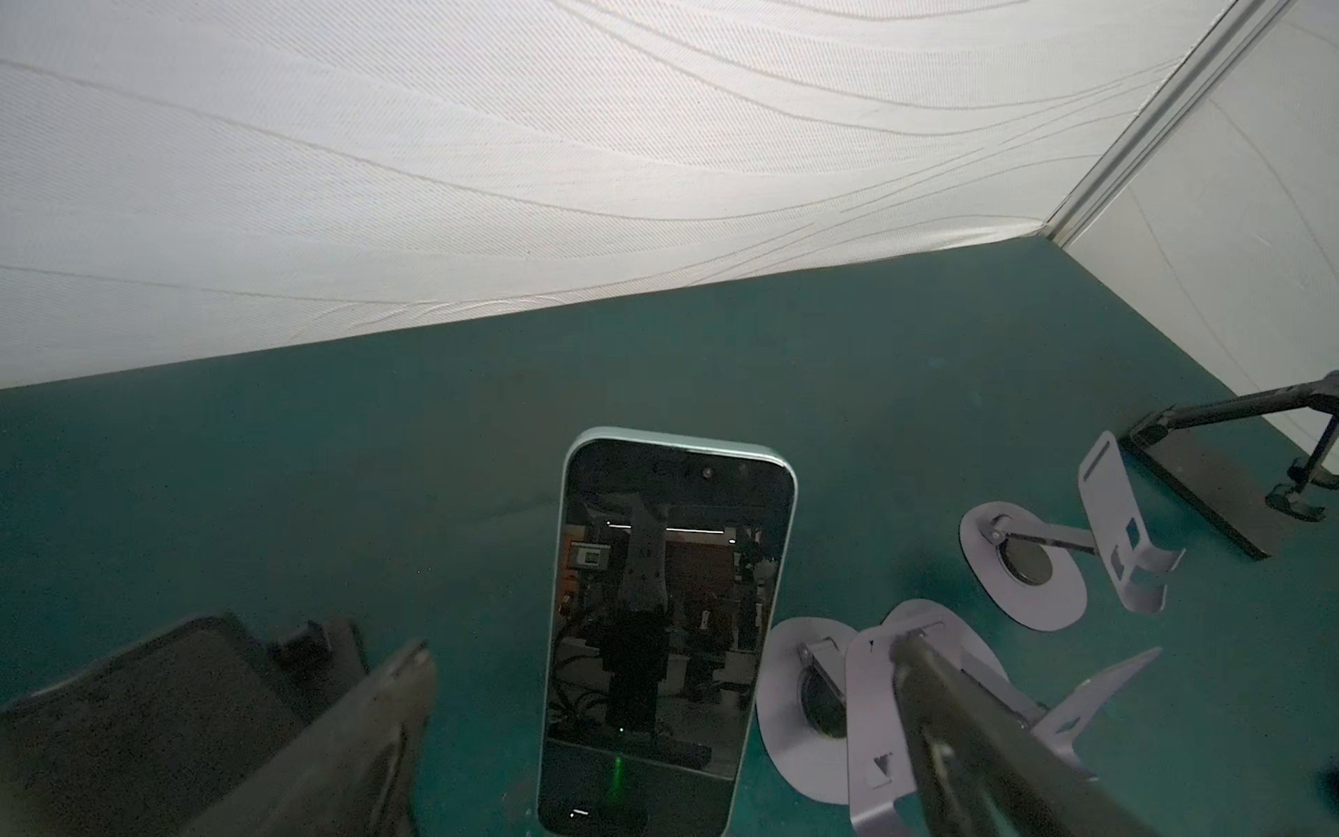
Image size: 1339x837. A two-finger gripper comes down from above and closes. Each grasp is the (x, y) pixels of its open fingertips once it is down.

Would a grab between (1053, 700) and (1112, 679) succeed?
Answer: No

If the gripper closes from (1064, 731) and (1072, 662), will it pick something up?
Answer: No

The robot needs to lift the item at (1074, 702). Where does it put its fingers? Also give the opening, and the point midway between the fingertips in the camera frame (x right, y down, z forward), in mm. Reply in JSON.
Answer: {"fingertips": [[1041, 651], [1100, 746]], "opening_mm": 37, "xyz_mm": [190, 127, 218]}

